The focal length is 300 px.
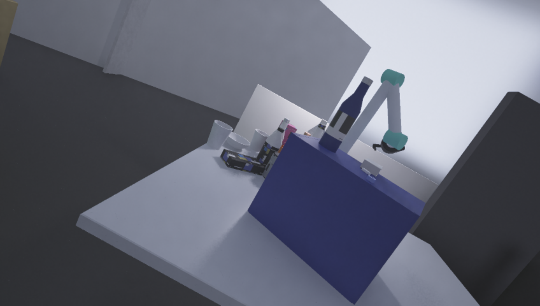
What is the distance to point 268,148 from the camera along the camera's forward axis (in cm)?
128.3

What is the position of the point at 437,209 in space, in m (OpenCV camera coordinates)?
(0.931, 0.313, 1.662)

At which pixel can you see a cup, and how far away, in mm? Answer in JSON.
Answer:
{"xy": [218, 134], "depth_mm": 1217}

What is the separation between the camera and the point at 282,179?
83.7 cm

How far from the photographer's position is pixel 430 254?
4.757 ft

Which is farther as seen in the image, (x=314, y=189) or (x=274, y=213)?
(x=274, y=213)

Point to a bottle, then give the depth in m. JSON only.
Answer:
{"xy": [270, 146], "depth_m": 1.280}

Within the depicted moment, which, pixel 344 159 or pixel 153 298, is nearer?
pixel 344 159

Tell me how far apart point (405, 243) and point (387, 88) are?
2.481 ft

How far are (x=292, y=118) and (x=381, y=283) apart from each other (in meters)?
1.144

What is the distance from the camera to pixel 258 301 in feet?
1.890

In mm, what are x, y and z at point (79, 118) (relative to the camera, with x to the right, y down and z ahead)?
(-1509, -271, 2378)

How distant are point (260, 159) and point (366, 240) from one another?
26.36 inches

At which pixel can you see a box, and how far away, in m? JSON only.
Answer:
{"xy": [242, 162], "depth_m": 1.158}

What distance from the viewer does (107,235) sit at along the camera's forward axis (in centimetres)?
55.4

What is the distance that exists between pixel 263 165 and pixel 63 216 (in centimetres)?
98.2

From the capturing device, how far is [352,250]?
2.407ft

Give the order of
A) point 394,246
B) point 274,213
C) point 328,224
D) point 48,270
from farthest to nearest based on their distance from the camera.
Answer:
point 48,270 > point 274,213 > point 328,224 > point 394,246

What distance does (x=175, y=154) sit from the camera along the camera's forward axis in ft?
8.803

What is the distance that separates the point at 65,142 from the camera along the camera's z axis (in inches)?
77.69
